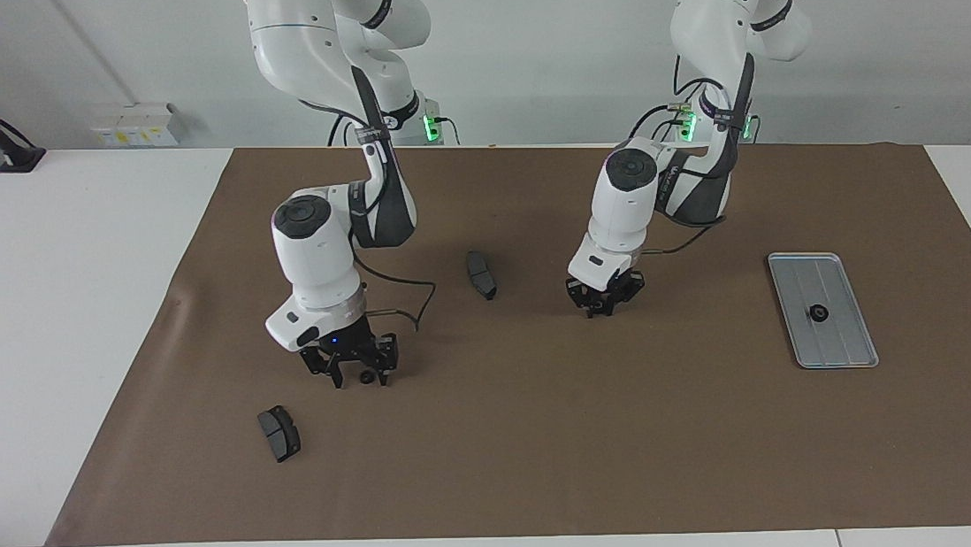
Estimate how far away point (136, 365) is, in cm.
91.3
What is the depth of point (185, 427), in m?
0.857
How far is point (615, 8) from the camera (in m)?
1.654
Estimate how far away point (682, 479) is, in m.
0.826
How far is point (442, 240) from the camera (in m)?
1.085
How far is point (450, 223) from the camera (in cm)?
111.2
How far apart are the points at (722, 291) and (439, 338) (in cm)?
53.1
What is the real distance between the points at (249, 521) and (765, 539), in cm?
74.1
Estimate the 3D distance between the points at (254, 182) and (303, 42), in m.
0.575
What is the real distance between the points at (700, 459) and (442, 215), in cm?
67.2
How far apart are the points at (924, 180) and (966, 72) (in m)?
1.035
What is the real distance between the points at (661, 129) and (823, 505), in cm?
95.5
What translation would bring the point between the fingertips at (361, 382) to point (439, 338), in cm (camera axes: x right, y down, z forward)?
11.5, -6.4, 6.0
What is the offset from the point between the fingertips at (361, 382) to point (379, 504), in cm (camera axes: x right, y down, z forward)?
6.6, 15.5, -10.2
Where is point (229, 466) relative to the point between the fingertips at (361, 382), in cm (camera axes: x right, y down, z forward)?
-17.2, 10.8, -7.5
